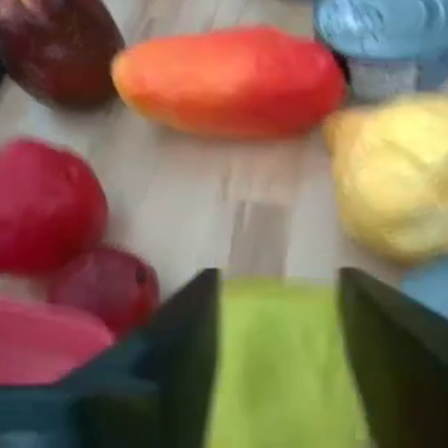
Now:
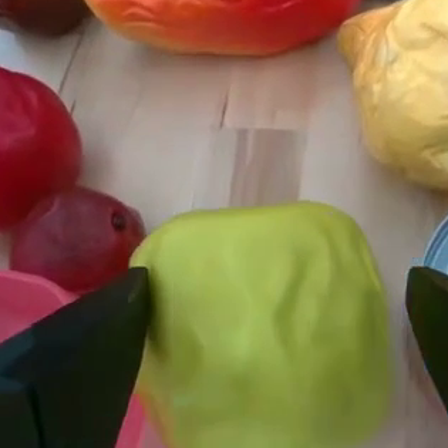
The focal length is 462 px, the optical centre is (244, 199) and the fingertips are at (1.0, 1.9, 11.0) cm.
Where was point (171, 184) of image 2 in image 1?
[179, 244]
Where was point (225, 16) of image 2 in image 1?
[233, 112]
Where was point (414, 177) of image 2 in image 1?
[376, 248]
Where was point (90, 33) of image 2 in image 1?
[114, 111]
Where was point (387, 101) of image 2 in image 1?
[355, 193]
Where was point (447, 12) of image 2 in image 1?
[400, 131]
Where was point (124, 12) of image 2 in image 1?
[151, 103]
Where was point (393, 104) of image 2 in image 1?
[359, 195]
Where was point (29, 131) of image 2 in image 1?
[70, 200]
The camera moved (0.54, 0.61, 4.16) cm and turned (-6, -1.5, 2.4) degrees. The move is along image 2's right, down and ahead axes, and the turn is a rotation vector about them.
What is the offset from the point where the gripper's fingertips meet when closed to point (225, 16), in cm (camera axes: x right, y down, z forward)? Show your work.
Same point in image 1: (233, 112)
Lens distortion: small
Corrected for the turn = (233, 112) rotated by (6, 1.5, -2.4) degrees = (240, 61)
Parallax in y = 61 − 16 = 45 px
Pixels from centre = 61 − 199 = -138 px
Depth = (focal length × move down − pixels from centre × move ahead) ÷ parallax = (462 × 0.61 − (-138) × 4.16) ÷ 45 = (281.82 − (-574.08)) ÷ 45 = 855.9 ÷ 45 = 19.0 cm
Right of the camera = (x − centre x) × depth ÷ focal length = (225 − 244) × 19.0 ÷ 462 = -0.8 cm
Down from the camera = (y − centre y) × depth ÷ focal length = (16 − 199) × 19.0 ÷ 462 = -7.5 cm
From the fingertips = (right, down, depth) − fingertips = (-0.8, -7.5, 19.0) − (1.0, 1.9, 11.0) = (-1.8, -9.4, 8.0) cm
Would closing now pinch that exact spot? no
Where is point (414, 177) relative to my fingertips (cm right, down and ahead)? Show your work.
Same point in image 1: (376, 248)
Lens distortion: small
Corrected for the turn = (376, 248) rotated by (6, 1.5, -2.4) degrees = (389, 194)
Parallax in x = 389 − 414 = -25 px
Pixels from centre = 389 − 244 = 145 px
Depth = (focal length × move right − pixels from centre × move ahead) ÷ parallax = (462 × 0.54 − 145 × 4.16) ÷ (-25) = (249.48 − 603.2) ÷ (-25) = -353.72 ÷ (-25) = 14.1 cm
Right of the camera = (x − centre x) × depth ÷ focal length = (414 − 244) × 14.1 ÷ 462 = 5.2 cm
Down from the camera = (y − centre y) × depth ÷ focal length = (177 − 199) × 14.1 ÷ 462 = -0.7 cm
From the fingertips = (right, down, depth) − fingertips = (5.2, -0.7, 14.1) − (1.0, 1.9, 11.0) = (4.2, -2.6, 3.1) cm
Would closing now pinch that exact spot? no
